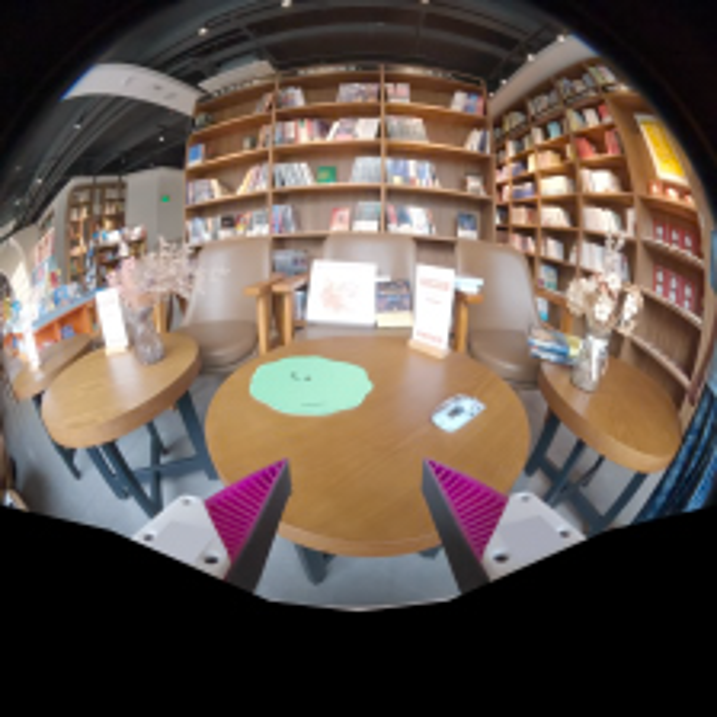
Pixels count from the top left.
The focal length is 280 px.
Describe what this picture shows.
A two-fingered gripper with magenta ridged pads reaches towards a round wooden table holding a flat green mat with a simple face and a small light-coloured object, with chairs, side tables with dried flowers and tall shelves of books around it.

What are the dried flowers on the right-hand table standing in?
A clear glass vase

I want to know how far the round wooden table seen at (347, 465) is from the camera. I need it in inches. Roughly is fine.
The round wooden table seen at (347, 465) sits about 14 inches away.

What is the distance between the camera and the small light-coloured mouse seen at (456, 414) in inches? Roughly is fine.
The depth is 18 inches.

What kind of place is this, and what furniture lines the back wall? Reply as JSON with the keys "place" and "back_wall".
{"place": "bookshop or library seating area", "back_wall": "wooden bookshelves"}

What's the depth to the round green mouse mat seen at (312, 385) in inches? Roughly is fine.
Looks like 22 inches.

